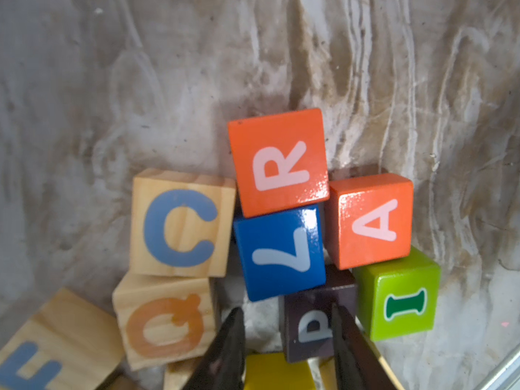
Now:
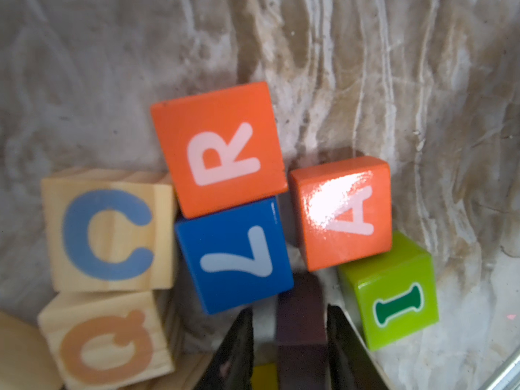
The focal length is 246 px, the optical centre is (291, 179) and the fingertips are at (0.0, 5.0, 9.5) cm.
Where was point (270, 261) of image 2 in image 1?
[309, 258]
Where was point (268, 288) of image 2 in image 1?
[303, 282]
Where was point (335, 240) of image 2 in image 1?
[363, 244]
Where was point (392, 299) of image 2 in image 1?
[402, 297]
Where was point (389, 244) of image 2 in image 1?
[407, 250]
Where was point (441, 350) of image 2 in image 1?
[442, 351]
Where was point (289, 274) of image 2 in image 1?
[323, 270]
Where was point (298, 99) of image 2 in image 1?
[337, 121]
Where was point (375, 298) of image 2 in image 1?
[388, 293]
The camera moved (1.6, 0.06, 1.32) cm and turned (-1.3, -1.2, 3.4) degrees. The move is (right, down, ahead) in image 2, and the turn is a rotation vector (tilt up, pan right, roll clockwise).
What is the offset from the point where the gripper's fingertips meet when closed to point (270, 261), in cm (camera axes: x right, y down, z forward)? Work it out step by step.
In image 1: (309, 258)
Lens distortion: small
With the camera's turn undone = (309, 258) rotated by (1.3, 1.2, -3.4) degrees = (319, 251)
Disparity in x = 319 − 270 = 49 px
Pixels from centre = 319 − 291 = 28 px
Depth = (focal length × move right − pixels from centre × move ahead) / disparity = (246 × 1.6 − 28 × 1.32) / 49 = (393.6 − 36.96) / 49 = 356.64 / 49 = 7.3 cm
Right of the camera = (x − centre x) × depth / focal length = (270 − 291) × 7.3 / 246 = -0.6 cm
Down from the camera = (y − centre y) × depth / focal length = (261 − 179) × 7.3 / 246 = 2.4 cm
Offset = (right, down, depth) − fingertips = (-0.6, 2.4, 7.3) − (0.0, 5.0, 9.5) = (-0.6, -2.6, -2.2) cm
If I closed now, would that point be between the fingertips? no
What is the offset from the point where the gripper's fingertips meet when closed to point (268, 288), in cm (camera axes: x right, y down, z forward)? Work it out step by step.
In image 1: (303, 282)
Lens distortion: small
With the camera's turn undone = (303, 282) rotated by (1.3, 1.2, -3.4) degrees = (314, 275)
Disparity in x = 314 − 268 = 46 px
Pixels from centre = 314 − 291 = 23 px
Depth = (focal length × move right − pixels from centre × move ahead) / disparity = (246 × 1.6 − 23 × 1.32) / 46 = (393.6 − 30.36) / 46 = 363.24 / 46 = 7.9 cm
Right of the camera ≈ -0.7 cm
Down from the camera ≈ 3.3 cm
Offset = (right, down, depth) − fingertips = (-0.7, 3.3, 7.9) − (0.0, 5.0, 9.5) = (-0.7, -1.7, -1.6) cm
If I closed now, would that point be between the fingertips? no
